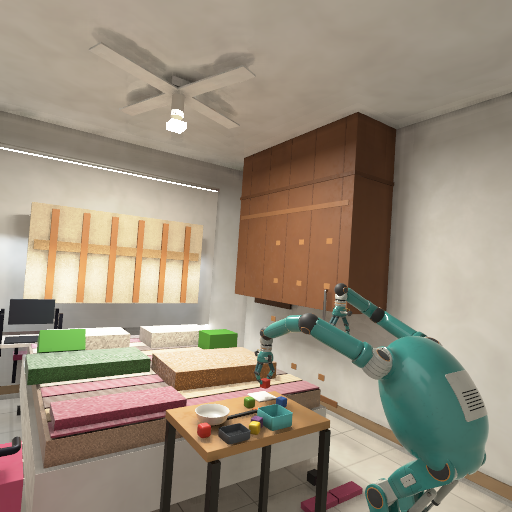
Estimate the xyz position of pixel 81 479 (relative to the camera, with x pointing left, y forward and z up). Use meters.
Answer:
(0.735, 1.498, -0.942)

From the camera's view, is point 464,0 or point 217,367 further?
point 217,367

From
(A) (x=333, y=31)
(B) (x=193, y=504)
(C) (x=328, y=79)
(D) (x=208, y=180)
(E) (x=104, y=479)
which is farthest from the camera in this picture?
(D) (x=208, y=180)

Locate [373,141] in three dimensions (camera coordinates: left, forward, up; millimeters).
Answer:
(-977, 2958, 953)

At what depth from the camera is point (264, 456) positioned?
1841 mm

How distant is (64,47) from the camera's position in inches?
88.33

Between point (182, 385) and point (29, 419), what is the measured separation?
796 millimetres

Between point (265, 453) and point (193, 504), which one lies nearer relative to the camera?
point (265, 453)

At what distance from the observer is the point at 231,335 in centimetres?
317.3

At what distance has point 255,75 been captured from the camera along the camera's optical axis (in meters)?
2.246

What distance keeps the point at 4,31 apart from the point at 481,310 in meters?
3.528

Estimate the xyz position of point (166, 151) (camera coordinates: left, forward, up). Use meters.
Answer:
(1.057, 4.200, 1.234)

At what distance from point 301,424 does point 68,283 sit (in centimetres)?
270.6

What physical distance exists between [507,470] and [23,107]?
4.684m

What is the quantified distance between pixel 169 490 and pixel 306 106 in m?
2.662

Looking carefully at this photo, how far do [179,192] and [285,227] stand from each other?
4.894ft

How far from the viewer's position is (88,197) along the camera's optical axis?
3.678m

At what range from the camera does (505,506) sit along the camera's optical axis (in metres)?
2.244

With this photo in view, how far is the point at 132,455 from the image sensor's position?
1617 mm

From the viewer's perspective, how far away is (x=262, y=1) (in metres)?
1.746

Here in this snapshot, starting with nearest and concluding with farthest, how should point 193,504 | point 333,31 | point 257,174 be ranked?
point 333,31
point 193,504
point 257,174

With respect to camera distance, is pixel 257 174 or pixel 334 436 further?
pixel 257 174

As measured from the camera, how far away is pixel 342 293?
189.7 centimetres
